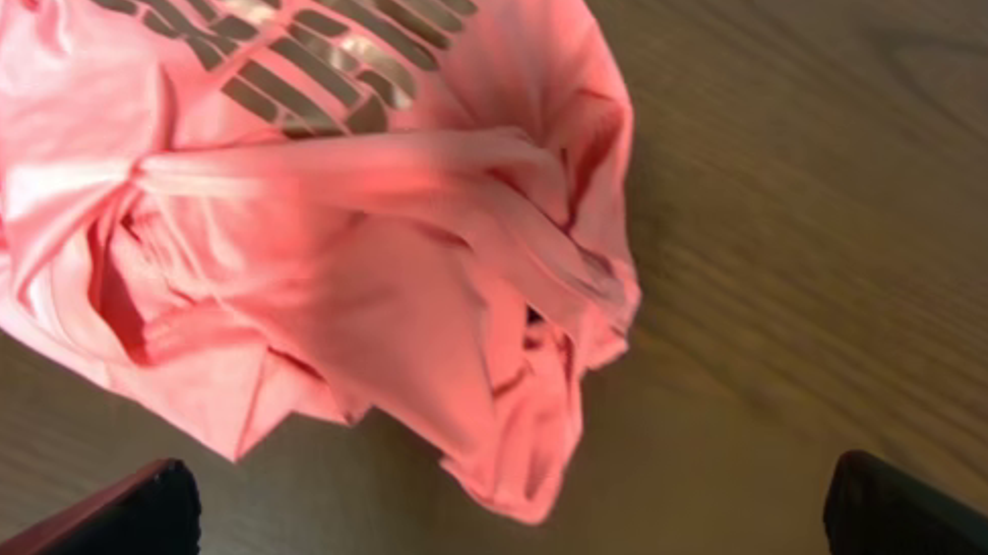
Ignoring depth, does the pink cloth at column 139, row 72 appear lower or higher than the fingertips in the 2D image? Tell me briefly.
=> In the 2D image, the pink cloth at column 139, row 72 appears higher than the fingertips.
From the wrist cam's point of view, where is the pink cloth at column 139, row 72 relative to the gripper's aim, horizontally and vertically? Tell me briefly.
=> Approximately 0.131 m left and 0.027 m up.
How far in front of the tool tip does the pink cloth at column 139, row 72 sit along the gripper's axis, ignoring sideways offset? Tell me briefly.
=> It's 0.172 m.
